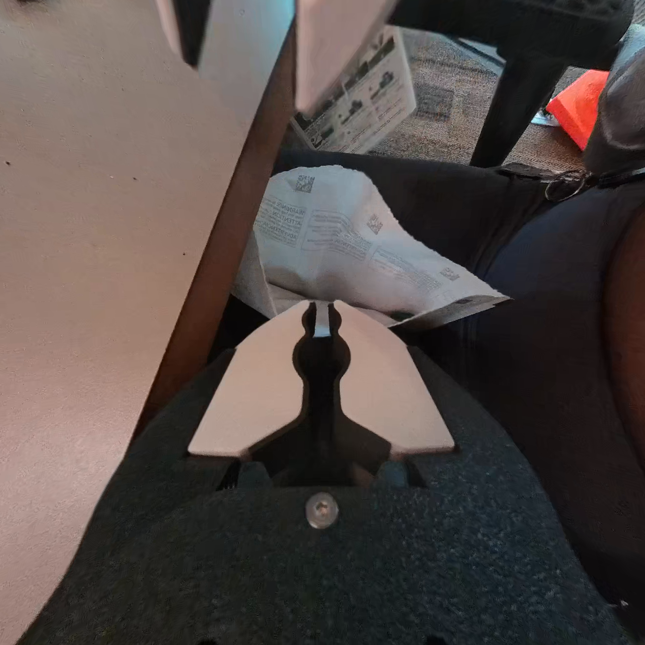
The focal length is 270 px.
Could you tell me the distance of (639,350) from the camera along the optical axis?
125 mm

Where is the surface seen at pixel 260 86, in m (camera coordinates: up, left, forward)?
(0.097, 0.026, 0.111)

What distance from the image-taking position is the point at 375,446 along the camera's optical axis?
0.067 m

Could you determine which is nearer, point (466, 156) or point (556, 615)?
point (556, 615)

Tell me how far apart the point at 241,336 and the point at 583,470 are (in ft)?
0.659

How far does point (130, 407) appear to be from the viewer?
0.079 metres

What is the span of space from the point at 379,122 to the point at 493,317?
748 millimetres

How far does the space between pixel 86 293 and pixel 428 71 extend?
1491mm

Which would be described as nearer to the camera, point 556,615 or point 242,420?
point 556,615

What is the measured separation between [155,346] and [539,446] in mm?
203

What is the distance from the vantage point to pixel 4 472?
2.84 inches

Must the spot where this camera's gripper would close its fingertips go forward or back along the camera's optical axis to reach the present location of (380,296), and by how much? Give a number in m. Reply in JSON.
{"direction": "forward", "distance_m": 0.041}

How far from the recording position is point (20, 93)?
0.104 m

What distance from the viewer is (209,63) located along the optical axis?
0.366ft

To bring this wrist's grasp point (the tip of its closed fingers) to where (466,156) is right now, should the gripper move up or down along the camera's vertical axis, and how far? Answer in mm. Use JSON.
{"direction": "up", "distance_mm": 597}

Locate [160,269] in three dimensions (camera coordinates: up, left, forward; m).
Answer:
(0.017, 0.053, 0.089)

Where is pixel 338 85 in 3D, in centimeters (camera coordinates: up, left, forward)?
(52.8, -3.6, 60.2)

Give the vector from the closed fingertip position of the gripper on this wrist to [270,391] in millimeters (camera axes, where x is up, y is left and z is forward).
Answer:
(-29, 15, -65)

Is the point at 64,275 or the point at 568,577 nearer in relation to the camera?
the point at 568,577

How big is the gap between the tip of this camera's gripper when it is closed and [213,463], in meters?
0.095

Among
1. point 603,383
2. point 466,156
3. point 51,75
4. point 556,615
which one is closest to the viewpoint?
point 556,615

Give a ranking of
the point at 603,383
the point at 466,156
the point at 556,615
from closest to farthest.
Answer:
the point at 556,615
the point at 603,383
the point at 466,156

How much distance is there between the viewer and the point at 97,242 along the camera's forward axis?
0.090 metres

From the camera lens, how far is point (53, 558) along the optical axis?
6.9 cm

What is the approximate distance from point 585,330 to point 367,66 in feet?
2.338

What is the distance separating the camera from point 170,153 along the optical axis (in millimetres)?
100

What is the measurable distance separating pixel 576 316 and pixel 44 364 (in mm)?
239
